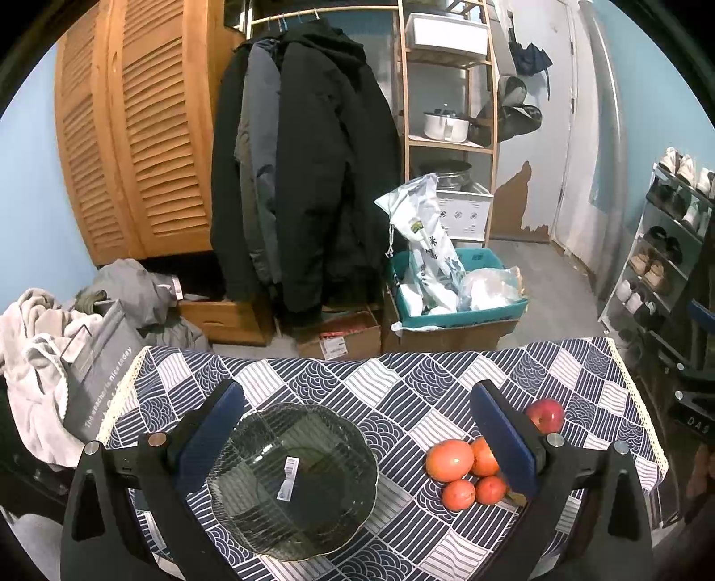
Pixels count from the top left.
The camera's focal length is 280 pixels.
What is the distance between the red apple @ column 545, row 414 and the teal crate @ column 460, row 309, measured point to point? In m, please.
Roughly 0.38 metres in a straight line.
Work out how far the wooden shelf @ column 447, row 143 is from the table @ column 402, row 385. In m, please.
It comes to 0.69 metres.
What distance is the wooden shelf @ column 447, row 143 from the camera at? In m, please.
Depth: 0.70 metres.
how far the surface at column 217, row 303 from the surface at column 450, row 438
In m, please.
Somewhere around 0.83 metres.
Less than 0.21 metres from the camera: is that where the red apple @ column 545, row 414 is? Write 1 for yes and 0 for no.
0
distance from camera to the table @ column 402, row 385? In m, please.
It's about 0.44 metres away.
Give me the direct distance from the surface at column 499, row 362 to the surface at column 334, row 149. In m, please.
About 0.56 metres.
